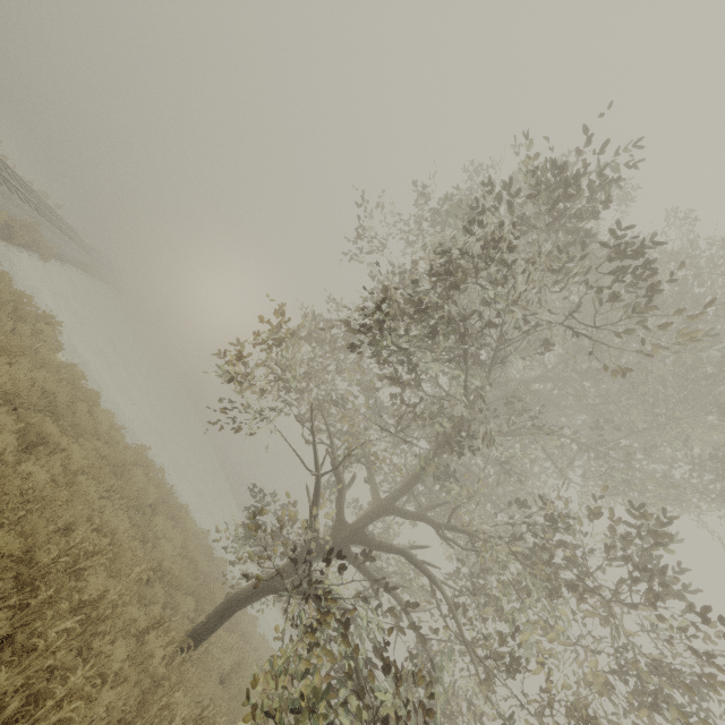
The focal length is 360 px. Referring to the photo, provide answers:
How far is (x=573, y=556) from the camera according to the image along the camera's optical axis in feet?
17.2

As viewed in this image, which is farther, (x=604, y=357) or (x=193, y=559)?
(x=193, y=559)

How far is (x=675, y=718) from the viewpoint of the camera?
412 centimetres

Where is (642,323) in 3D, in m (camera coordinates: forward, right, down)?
(4.91, 3.80, -0.53)

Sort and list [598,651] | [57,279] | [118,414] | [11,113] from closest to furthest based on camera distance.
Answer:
1. [598,651]
2. [118,414]
3. [57,279]
4. [11,113]

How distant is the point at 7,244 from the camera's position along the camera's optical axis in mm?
13508

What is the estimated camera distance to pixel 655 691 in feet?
16.1

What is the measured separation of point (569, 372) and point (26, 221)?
74.3 feet

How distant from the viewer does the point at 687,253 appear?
8414 mm

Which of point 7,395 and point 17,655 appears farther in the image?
point 7,395

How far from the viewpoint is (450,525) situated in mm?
8250

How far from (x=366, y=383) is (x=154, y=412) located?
64.7ft

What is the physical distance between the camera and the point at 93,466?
27.8 feet

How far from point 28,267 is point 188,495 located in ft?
41.9

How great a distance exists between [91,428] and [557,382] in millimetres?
12927

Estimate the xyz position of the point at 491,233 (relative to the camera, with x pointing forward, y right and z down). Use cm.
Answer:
(540, 191, -191)

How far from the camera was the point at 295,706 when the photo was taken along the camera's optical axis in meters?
4.42

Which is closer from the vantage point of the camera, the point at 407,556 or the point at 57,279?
the point at 407,556

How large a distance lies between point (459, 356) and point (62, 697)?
6.57 m

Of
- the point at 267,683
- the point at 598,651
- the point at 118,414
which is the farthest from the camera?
the point at 118,414

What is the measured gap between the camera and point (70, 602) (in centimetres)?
546

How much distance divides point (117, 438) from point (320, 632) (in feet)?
27.3
